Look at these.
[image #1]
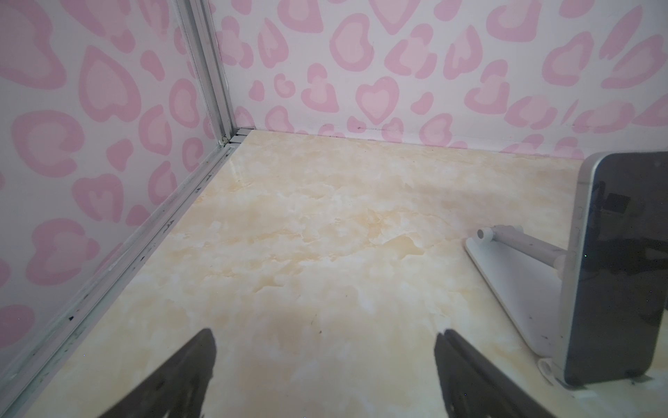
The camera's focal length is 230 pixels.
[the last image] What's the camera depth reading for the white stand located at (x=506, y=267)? 22.8 cm
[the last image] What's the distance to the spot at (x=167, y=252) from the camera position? 24.7 cm
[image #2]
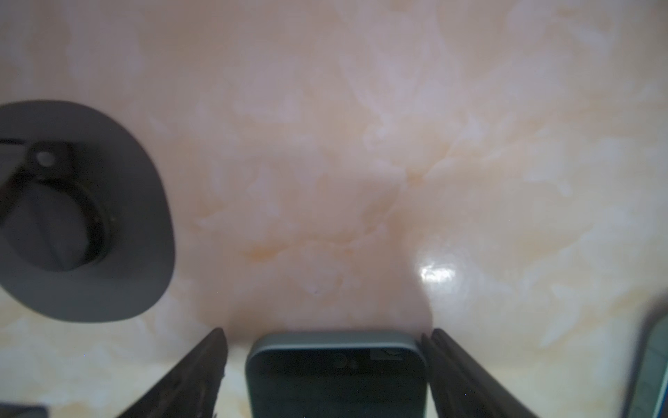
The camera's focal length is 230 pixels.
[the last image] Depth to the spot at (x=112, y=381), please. 10.7 cm
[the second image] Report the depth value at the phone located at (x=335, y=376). 9.3 cm
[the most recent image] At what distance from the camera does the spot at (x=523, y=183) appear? 8.5 cm
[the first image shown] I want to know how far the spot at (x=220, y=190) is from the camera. 31.9 cm
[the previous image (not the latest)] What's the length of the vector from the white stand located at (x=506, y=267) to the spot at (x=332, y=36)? 37.4 cm
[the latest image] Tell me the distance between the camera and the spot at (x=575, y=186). 8.4 cm
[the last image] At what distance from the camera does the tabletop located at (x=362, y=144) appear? 8.3 cm
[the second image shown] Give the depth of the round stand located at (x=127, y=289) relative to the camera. 9.7 cm
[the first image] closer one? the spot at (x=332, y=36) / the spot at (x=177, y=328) the spot at (x=177, y=328)
